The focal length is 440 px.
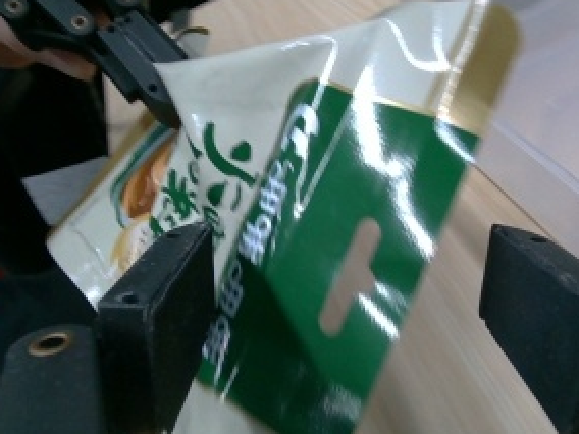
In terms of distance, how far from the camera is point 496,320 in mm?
93

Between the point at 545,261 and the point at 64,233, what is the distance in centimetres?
18.2

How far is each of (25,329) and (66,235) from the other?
0.539 feet

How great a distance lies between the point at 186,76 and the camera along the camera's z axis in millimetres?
150

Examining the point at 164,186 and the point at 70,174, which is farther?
the point at 70,174

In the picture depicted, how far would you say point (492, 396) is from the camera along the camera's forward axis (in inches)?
6.09

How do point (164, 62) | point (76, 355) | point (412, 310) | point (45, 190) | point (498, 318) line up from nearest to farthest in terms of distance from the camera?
point (76, 355) → point (498, 318) → point (164, 62) → point (412, 310) → point (45, 190)

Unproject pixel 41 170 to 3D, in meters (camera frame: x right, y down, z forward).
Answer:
(-0.708, -0.134, 1.290)

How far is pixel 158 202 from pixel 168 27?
1.141 feet

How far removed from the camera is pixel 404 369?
0.559 feet

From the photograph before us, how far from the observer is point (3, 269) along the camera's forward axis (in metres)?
0.464

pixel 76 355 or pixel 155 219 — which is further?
pixel 155 219

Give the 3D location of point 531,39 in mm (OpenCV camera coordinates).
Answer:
(114, -84, 204)

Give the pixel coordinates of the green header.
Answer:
(333,227)

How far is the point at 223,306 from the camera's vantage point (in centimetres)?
10.7

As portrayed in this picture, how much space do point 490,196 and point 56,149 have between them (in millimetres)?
1284

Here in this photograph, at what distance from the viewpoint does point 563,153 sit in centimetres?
17.6

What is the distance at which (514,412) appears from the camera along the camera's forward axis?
149 mm
